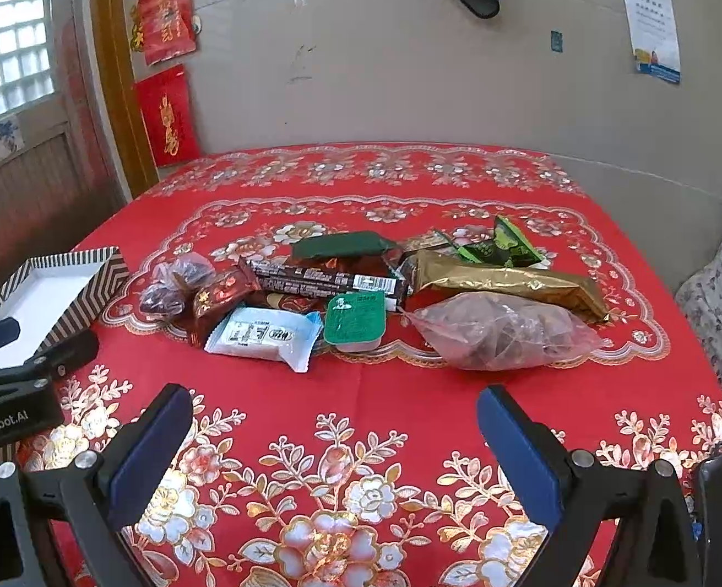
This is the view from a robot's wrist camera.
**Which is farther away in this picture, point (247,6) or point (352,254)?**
point (247,6)

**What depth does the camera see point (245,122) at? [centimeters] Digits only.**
68.8

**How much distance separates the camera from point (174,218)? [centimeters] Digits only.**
44.7

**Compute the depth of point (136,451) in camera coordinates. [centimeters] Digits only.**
6.7

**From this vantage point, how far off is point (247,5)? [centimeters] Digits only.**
50.8

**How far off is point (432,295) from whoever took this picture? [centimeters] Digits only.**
27.8

